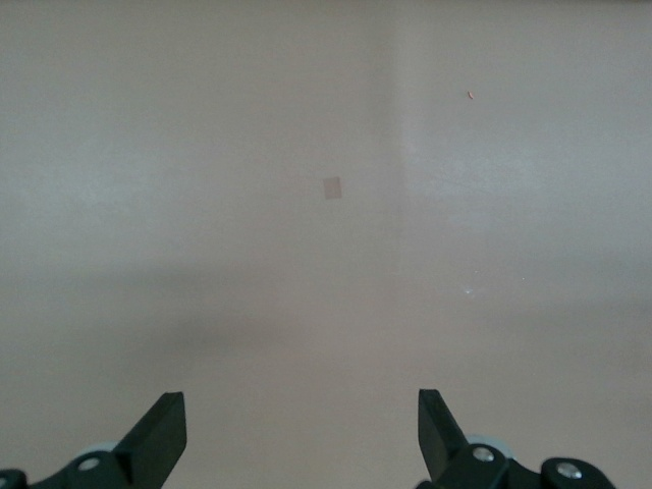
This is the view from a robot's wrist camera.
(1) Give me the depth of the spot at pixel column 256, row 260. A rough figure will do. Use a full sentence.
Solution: The camera sees the spot at pixel column 256, row 260 at a depth of 57 cm.
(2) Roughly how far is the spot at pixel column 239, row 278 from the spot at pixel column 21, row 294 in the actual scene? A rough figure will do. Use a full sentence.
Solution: The 3D distance between the spot at pixel column 239, row 278 and the spot at pixel column 21, row 294 comes to 32 cm.
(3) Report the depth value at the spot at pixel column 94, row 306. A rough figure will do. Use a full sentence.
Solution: The distance between the camera and the spot at pixel column 94, row 306 comes out to 57 cm.
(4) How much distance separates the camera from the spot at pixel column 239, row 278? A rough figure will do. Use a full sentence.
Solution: The depth of the spot at pixel column 239, row 278 is 57 cm.
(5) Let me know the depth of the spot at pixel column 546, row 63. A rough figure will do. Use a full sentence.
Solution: In this image, the depth of the spot at pixel column 546, row 63 is roughly 55 cm.
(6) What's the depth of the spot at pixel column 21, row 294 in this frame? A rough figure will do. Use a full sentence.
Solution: The z-distance from the camera to the spot at pixel column 21, row 294 is 57 cm.
